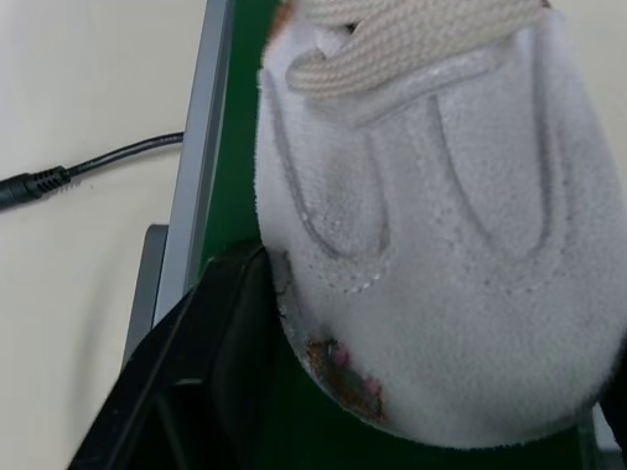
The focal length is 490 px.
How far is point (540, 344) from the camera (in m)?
0.06
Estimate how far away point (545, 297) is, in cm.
6.4
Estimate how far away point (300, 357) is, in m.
0.08
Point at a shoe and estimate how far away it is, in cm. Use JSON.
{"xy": [442, 216], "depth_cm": 6.8}
